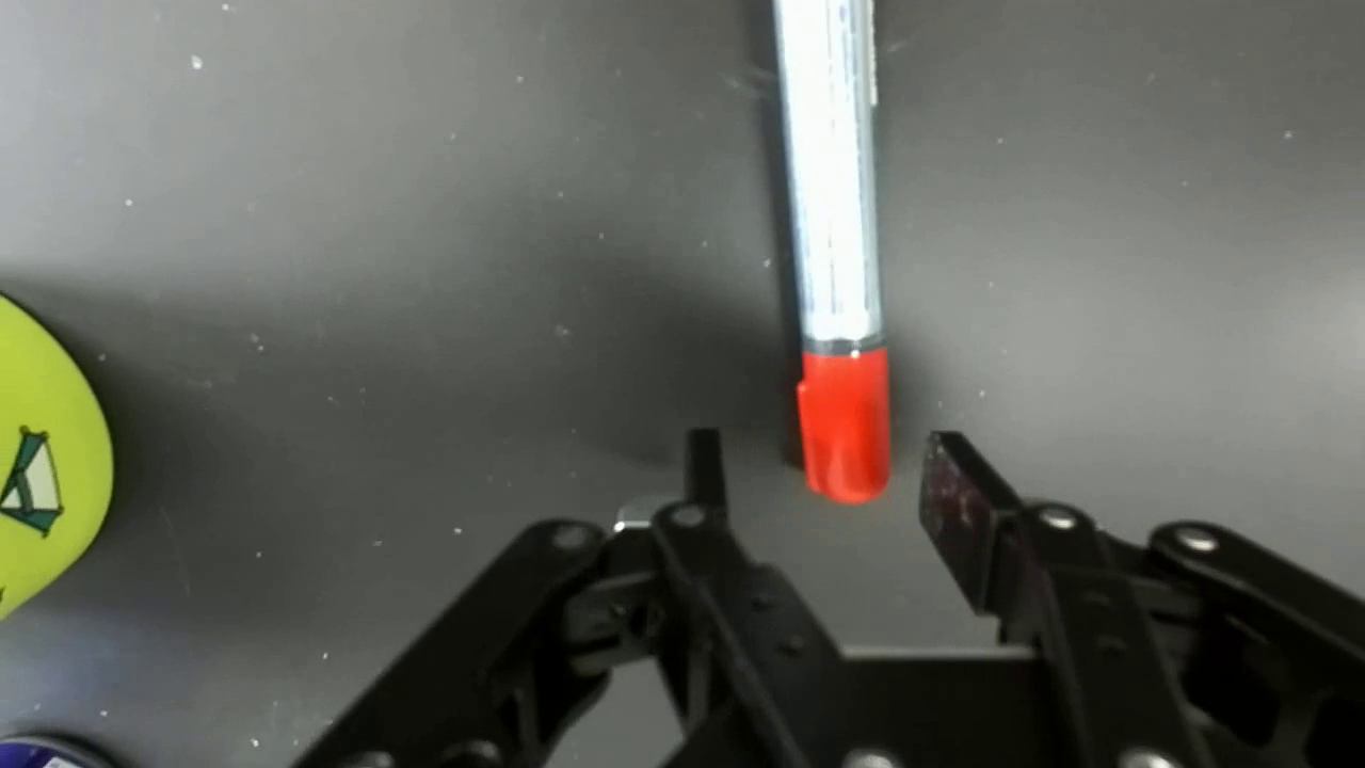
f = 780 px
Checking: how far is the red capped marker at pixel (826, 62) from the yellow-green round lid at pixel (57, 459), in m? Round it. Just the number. 0.18
